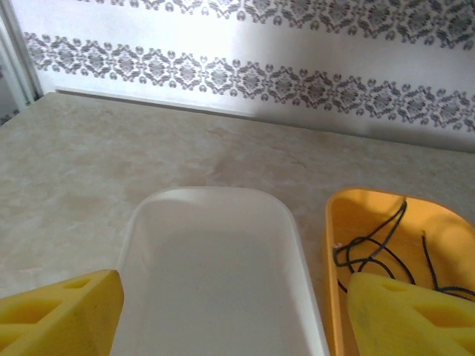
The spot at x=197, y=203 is 48 mm above the work surface.
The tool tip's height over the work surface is 200 mm.
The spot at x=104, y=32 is 122 mm above the work surface.
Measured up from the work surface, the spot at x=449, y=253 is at 28 mm.
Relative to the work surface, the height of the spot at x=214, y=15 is 169 mm.
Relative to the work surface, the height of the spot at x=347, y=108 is 44 mm.
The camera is 288 mm above the work surface.
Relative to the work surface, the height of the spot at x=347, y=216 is 30 mm.
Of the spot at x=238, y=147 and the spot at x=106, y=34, the spot at x=238, y=147 is lower.
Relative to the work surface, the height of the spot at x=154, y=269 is 0 mm.
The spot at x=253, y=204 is 53 mm above the work surface.
